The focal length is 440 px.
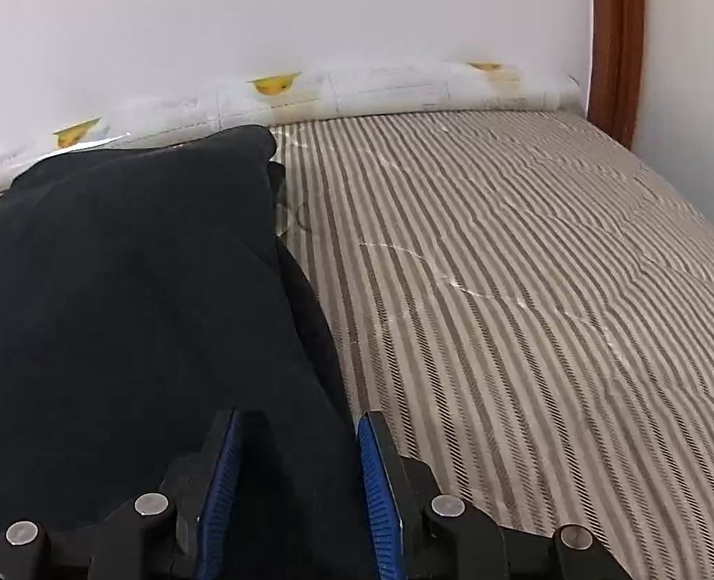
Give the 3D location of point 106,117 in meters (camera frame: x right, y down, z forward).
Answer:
(-0.287, -0.210, 0.424)

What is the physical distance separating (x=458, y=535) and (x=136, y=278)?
139mm

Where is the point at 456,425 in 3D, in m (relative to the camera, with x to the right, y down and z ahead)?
(0.041, 0.053, 0.165)

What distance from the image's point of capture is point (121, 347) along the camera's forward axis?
0.132m

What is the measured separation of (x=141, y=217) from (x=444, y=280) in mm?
156

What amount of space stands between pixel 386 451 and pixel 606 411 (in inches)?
4.87

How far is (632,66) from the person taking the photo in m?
0.439

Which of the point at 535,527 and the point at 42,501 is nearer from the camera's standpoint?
the point at 42,501

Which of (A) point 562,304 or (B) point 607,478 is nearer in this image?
(B) point 607,478

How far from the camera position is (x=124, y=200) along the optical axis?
18.2 cm

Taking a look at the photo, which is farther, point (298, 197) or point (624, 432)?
point (298, 197)

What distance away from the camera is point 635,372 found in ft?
0.583

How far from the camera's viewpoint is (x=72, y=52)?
382 mm

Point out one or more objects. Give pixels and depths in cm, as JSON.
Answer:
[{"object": "garment", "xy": [94, 311], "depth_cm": 13.9}, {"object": "bedspread", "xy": [574, 325], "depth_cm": 20.3}]

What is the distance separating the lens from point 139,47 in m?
0.402

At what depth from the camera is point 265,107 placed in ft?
1.384

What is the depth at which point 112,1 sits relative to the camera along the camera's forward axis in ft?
1.176

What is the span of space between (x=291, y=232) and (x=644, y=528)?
254 mm
